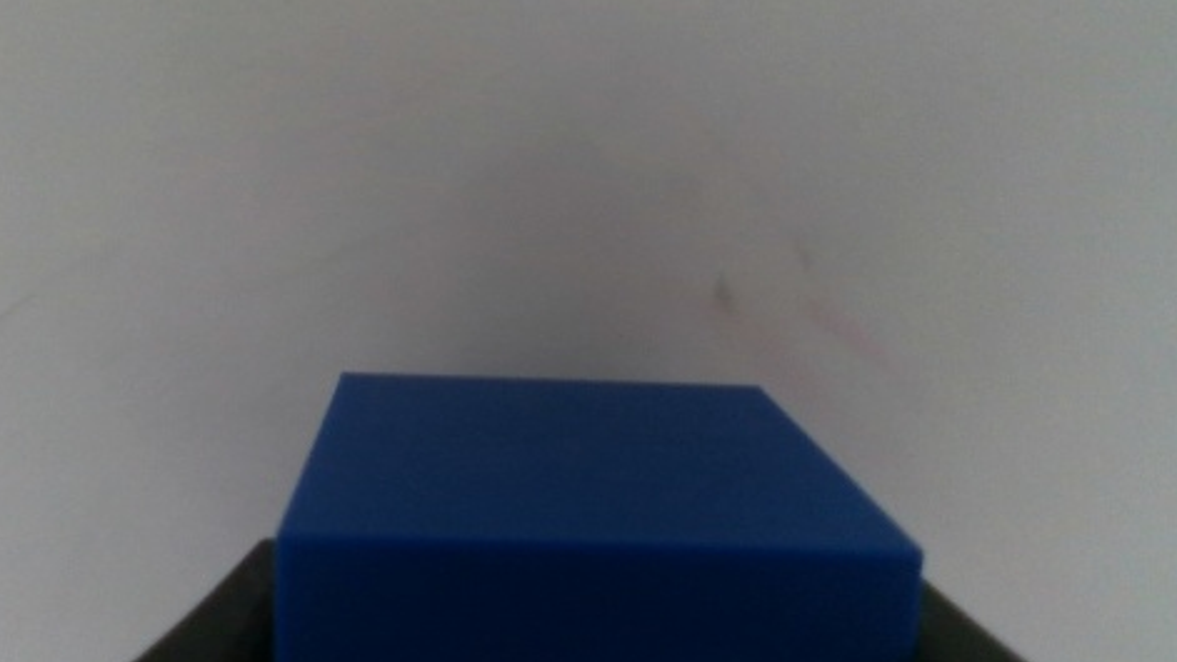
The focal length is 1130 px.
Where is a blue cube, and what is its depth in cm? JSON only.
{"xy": [600, 575], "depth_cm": 9.9}
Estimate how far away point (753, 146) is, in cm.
18.0
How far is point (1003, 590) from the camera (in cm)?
19.0
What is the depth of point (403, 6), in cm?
17.4
